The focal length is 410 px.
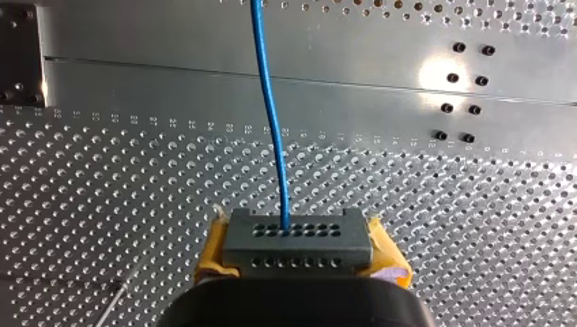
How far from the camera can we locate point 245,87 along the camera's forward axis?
42.4 cm

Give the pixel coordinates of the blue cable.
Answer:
(271,116)

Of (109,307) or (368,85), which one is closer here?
(368,85)

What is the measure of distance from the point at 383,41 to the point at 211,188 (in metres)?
0.239

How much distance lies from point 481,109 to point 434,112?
0.048 metres

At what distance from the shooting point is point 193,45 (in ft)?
1.346

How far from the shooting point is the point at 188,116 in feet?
1.418

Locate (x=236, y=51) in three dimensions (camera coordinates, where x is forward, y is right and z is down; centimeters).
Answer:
(41.2, -5.4, -12.4)

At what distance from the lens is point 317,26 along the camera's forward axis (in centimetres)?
40.6

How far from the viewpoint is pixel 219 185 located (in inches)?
17.96

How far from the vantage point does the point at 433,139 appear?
44.3cm

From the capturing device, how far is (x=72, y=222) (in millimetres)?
468

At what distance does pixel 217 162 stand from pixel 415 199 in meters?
0.226

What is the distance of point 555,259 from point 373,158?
257 millimetres

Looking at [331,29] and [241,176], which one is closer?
[331,29]

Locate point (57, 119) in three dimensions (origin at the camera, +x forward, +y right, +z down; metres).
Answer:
(0.432, -0.244, -0.058)

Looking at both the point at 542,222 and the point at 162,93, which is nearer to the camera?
the point at 162,93

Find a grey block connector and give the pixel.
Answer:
(297, 236)

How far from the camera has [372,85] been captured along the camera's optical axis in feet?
1.395
